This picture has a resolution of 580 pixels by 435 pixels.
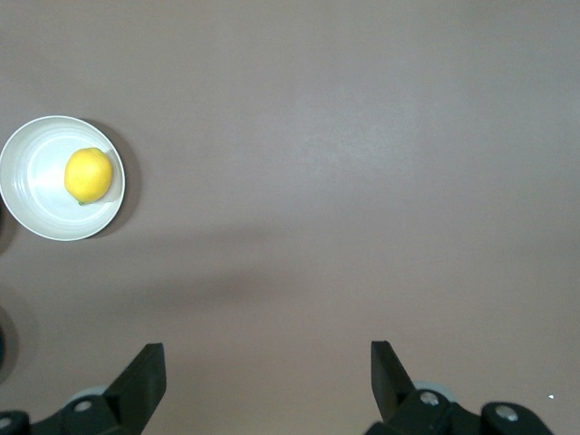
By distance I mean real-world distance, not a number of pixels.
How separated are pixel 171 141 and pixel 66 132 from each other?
16.5 centimetres

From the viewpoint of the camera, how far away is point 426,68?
1.871ft

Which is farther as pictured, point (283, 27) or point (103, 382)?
point (103, 382)

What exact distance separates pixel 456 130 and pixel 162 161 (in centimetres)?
49.0

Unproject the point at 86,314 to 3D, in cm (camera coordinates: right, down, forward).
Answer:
(-35.4, 16.5, 59.8)

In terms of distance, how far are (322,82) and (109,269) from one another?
0.474 metres

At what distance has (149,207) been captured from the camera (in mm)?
583

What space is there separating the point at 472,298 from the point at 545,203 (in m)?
0.205

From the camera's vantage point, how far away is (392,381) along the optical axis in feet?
0.381

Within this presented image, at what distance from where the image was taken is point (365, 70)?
0.569 meters

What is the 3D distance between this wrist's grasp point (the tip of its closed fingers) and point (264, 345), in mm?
476

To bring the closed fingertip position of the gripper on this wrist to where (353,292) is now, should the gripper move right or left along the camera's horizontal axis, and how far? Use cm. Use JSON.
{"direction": "right", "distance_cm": 11.7}

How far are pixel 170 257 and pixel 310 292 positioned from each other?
24.4 cm

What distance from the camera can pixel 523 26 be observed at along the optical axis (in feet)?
1.861

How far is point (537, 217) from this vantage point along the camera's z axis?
1.966 ft

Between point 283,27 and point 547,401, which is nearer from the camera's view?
point 283,27

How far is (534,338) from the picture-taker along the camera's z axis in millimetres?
621

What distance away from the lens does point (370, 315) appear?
0.610m

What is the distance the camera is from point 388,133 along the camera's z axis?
57.9cm

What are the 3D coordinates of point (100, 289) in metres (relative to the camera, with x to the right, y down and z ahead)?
(-0.328, 0.121, 0.595)

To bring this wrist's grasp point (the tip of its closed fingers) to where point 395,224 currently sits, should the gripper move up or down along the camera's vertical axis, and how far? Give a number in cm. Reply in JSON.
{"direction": "up", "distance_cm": 5.1}

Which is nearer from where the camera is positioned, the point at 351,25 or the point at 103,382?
the point at 351,25

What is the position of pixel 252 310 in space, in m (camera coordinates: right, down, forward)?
(-0.068, 0.157, 0.604)

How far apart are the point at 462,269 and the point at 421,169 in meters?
0.188

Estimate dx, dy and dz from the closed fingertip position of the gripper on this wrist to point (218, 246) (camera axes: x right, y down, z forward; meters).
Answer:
(-0.113, -0.014, 0.428)
